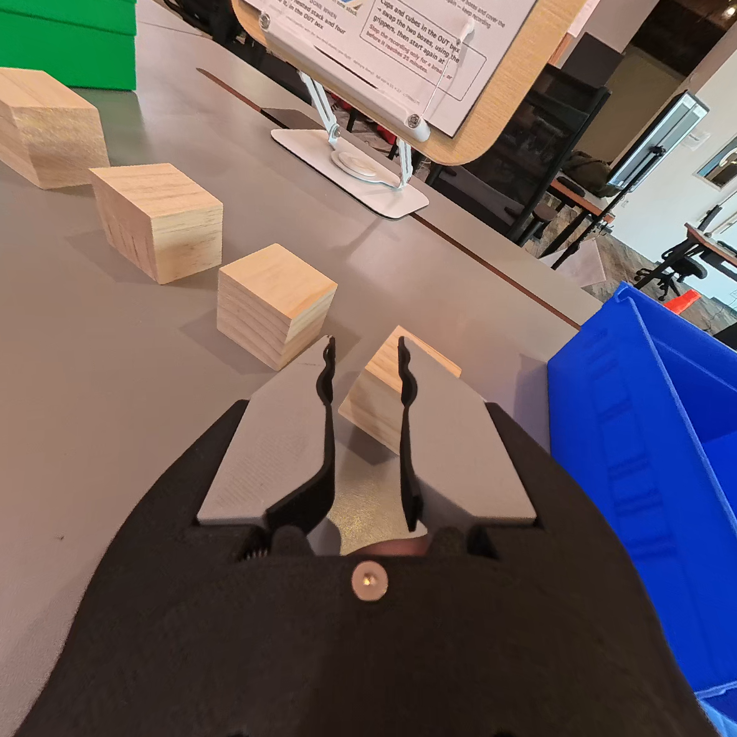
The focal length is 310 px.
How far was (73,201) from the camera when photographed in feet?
0.74

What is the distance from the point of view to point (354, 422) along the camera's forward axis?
0.664ft

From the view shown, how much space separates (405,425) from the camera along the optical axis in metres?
0.09

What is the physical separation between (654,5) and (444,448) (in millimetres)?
8899

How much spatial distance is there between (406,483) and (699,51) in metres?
8.69

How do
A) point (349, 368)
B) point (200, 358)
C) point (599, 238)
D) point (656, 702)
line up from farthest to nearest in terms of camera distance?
point (599, 238)
point (349, 368)
point (200, 358)
point (656, 702)

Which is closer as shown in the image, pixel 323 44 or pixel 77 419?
pixel 77 419

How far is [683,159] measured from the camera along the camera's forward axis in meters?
4.63

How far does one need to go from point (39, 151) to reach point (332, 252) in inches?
8.54

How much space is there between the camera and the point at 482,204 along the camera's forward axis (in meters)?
1.36

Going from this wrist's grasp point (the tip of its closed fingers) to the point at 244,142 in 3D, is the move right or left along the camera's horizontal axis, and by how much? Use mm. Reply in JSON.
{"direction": "left", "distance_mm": 158}

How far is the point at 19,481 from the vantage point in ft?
0.41

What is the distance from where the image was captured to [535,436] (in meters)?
0.27

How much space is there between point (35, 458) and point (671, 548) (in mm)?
281

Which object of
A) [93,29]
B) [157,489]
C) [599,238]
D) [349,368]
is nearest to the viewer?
[157,489]

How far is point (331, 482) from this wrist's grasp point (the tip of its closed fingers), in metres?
0.09

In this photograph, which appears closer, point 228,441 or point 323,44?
point 228,441

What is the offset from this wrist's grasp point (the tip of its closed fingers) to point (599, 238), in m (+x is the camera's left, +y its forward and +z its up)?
(-3.664, 4.761, 2.051)

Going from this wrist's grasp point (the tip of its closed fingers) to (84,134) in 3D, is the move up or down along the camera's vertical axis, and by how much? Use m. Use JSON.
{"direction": "up", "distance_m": 0.155}

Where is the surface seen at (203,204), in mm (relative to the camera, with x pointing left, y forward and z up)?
(107, 201, 107)

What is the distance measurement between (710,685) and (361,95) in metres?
0.46

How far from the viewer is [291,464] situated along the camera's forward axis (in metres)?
0.07

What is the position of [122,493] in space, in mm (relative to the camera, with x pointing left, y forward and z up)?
(108, 136, -55)

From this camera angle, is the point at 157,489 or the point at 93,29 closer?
the point at 157,489

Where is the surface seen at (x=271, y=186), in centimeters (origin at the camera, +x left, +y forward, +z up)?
(11.2, 35.4, 20.9)

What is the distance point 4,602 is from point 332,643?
142 millimetres

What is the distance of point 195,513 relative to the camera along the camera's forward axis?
6.3 cm
